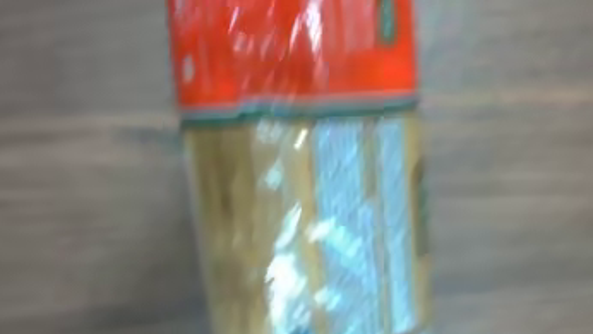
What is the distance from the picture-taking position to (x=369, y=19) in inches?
7.26

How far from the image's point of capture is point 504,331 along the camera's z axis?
0.221 meters

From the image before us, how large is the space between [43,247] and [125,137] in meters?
0.051

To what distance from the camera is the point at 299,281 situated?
187 millimetres

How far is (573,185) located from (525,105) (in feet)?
0.130

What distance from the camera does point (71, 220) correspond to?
21.9 cm

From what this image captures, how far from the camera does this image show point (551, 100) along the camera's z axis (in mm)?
210

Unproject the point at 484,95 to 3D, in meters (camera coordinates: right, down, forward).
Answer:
(0.073, -0.028, 0.211)

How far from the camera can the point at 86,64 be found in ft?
0.698

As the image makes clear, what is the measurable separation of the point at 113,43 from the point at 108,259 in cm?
7.9

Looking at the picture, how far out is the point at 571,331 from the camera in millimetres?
220

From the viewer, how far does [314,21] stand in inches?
7.16

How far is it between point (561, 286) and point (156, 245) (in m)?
0.164

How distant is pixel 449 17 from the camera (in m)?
0.208

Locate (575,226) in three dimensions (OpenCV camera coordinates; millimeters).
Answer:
(116, 25, 215)

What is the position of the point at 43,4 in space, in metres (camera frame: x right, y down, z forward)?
(-0.085, -0.055, 0.211)

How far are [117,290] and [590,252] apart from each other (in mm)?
191

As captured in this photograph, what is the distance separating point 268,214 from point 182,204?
0.046m
